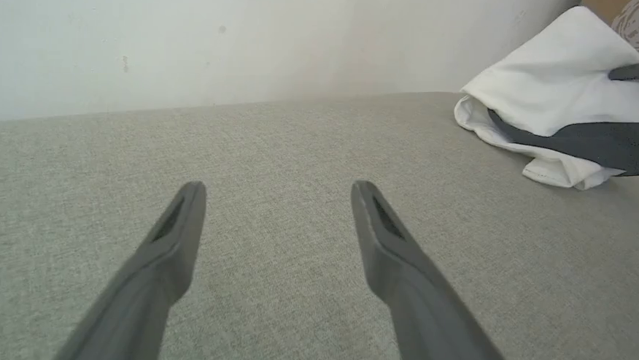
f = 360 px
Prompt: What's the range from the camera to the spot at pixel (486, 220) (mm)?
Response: 266

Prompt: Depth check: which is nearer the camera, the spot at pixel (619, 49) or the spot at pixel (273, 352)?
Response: spot at pixel (273, 352)

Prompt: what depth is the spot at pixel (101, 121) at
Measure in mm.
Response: 267

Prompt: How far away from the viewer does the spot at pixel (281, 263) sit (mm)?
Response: 186

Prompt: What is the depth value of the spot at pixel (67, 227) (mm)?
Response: 173

